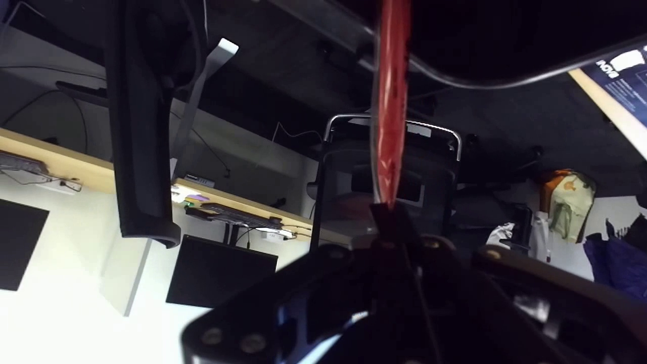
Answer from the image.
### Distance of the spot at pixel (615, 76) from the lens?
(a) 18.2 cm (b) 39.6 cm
(b) 39.6 cm

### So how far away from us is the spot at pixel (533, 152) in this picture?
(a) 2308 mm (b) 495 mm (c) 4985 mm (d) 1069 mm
(a) 2308 mm

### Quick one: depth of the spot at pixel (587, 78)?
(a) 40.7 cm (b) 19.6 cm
(a) 40.7 cm

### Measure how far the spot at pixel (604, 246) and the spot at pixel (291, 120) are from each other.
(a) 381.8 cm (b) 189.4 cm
(b) 189.4 cm

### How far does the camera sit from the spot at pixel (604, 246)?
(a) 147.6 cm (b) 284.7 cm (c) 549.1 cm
(a) 147.6 cm

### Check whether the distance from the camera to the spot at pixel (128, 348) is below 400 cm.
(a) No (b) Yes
(b) Yes

